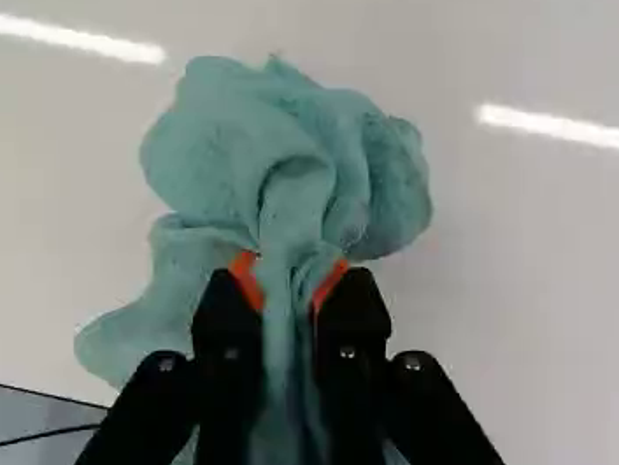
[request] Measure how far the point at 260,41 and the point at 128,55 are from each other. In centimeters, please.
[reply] 11.2 cm
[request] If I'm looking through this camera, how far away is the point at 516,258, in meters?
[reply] 0.329 m
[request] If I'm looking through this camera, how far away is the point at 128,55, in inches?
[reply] 13.0 in
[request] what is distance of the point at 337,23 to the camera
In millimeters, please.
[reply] 336 mm
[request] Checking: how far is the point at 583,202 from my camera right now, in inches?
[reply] 13.1 in
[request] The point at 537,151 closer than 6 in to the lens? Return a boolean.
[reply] false
